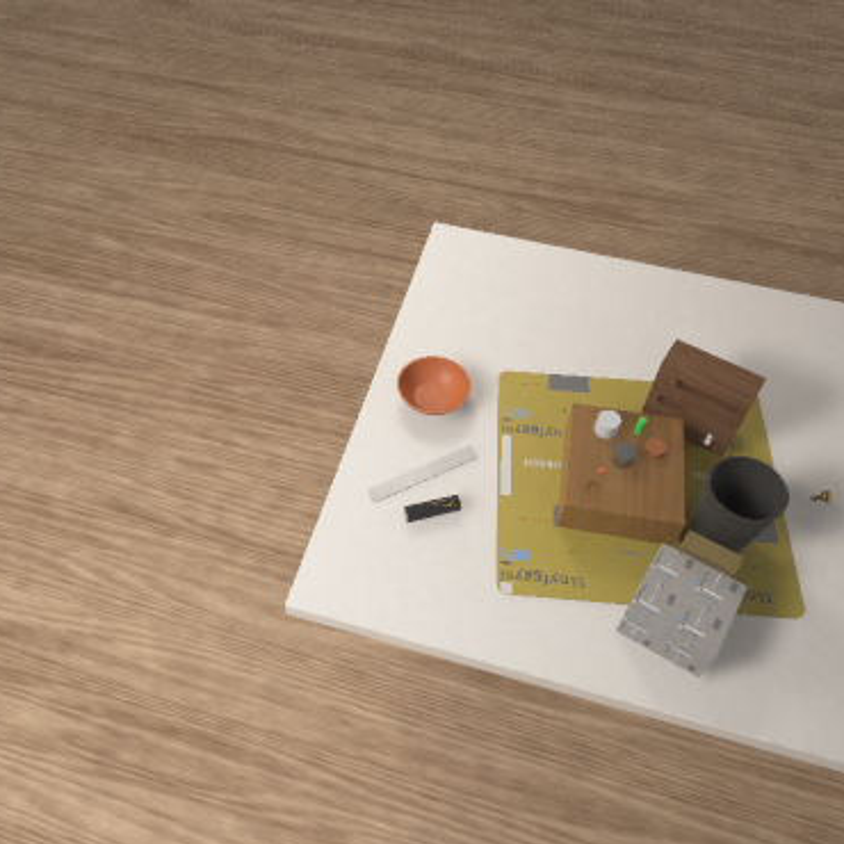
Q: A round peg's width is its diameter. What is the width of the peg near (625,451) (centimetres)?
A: 2.8
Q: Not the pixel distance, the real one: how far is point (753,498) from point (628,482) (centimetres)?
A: 14.5
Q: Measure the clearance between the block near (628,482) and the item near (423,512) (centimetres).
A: 12.0
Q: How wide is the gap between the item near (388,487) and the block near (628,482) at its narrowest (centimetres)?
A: 10.9
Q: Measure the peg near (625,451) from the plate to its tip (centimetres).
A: 1.9
